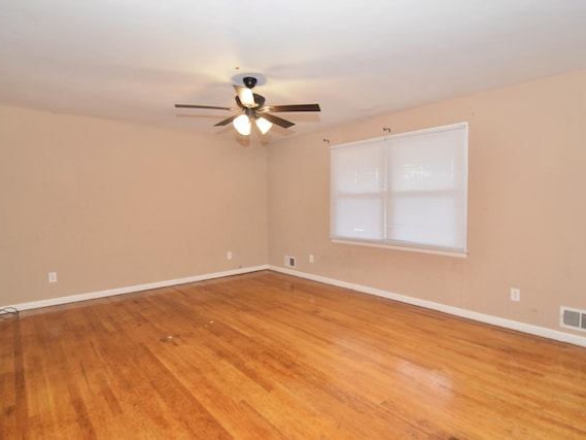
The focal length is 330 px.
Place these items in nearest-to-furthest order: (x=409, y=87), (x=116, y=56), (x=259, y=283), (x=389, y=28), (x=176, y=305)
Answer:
1. (x=389, y=28)
2. (x=116, y=56)
3. (x=409, y=87)
4. (x=176, y=305)
5. (x=259, y=283)

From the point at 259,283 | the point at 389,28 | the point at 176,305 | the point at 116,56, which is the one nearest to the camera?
the point at 389,28

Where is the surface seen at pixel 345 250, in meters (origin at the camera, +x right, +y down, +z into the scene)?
(0.79, 0.46, 4.87)

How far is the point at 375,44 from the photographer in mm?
2382

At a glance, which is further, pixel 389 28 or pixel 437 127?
pixel 437 127

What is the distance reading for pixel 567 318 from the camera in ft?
9.40

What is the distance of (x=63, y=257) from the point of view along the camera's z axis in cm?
434

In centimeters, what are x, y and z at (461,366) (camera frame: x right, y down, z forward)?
(131, 113, 250)

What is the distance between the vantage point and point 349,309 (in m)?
3.90

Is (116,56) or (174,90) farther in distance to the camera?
(174,90)

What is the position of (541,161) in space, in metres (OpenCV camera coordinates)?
(2.32, -0.55, 2.98)

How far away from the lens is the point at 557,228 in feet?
9.55

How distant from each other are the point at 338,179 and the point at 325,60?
2.31 metres

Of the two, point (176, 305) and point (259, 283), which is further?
point (259, 283)

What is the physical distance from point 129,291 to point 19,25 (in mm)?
3543

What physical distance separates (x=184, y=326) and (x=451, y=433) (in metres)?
2.62

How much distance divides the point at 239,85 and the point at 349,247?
8.90 feet

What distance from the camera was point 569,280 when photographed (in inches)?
113

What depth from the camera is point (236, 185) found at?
585 cm

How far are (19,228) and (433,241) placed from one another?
4.89 meters

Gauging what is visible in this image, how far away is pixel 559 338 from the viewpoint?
2898 millimetres

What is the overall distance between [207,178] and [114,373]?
11.5 ft

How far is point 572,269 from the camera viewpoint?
112 inches
